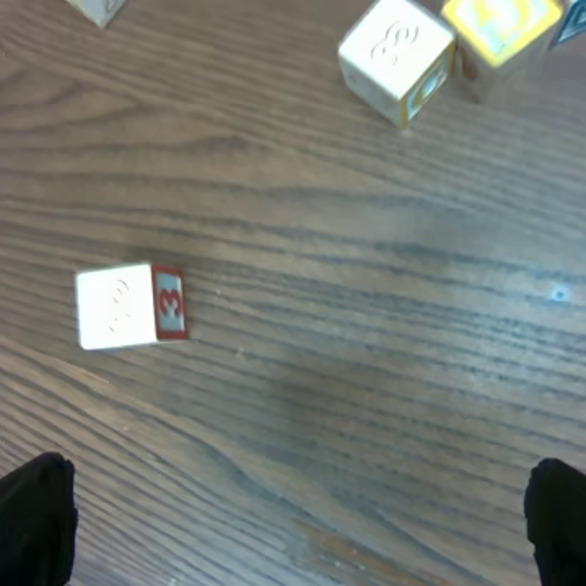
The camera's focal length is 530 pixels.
Prompt: Is the pale printed cube at pixel (127, 295) positioned to the left or right of the gripper in this frame?
Response: Easy: left.

Prompt: Report the depth value at the pale printed cube at pixel (127, 295).
Response: Maybe 19.5 cm.

